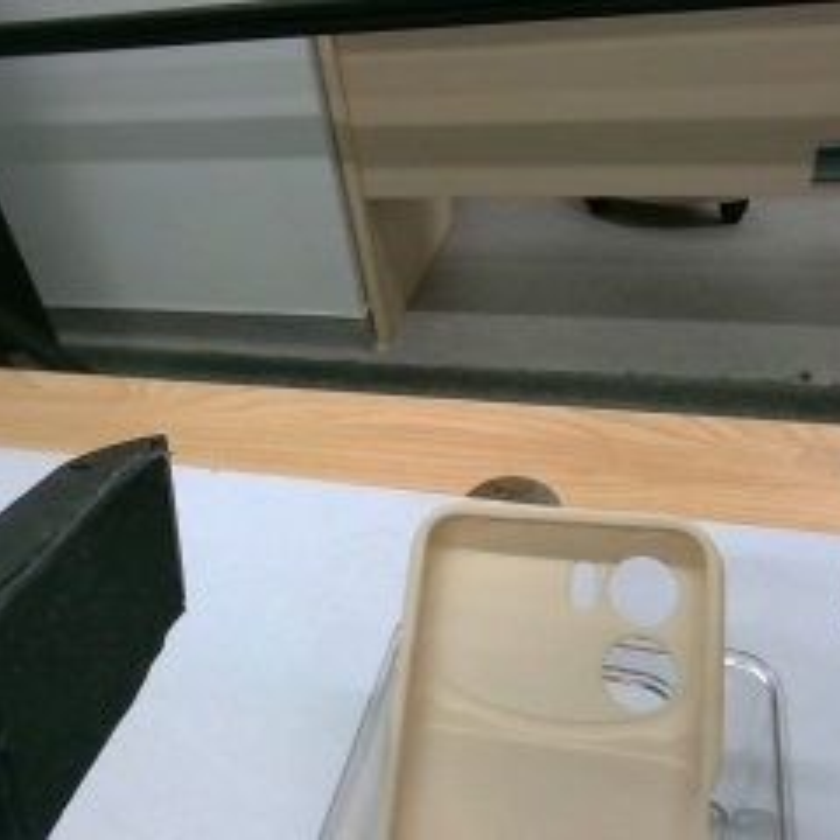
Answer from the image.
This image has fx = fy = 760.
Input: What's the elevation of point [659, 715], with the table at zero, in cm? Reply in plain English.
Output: Measured up from the table, point [659, 715] is at 6.3 cm.
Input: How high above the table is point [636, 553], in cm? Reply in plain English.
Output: Point [636, 553] is 8.8 cm above the table.
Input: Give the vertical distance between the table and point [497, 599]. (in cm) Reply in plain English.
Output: Measured up from the table, point [497, 599] is at 7.8 cm.
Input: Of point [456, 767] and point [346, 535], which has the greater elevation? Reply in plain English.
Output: The one that's higher is point [456, 767].
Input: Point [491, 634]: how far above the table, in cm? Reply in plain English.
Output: Relative to the table, the height of point [491, 634] is 7.3 cm.
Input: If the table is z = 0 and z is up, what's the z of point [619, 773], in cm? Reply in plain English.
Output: Relative to the table, the height of point [619, 773] is 5.6 cm.
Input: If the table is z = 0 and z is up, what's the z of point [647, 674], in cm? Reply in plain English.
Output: Point [647, 674] is 6.6 cm above the table.
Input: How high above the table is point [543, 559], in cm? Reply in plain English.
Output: Measured up from the table, point [543, 559] is at 8.3 cm.
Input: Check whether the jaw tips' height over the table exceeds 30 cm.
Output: No.
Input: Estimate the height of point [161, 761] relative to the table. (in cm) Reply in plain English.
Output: Point [161, 761] is 0.0 cm above the table.
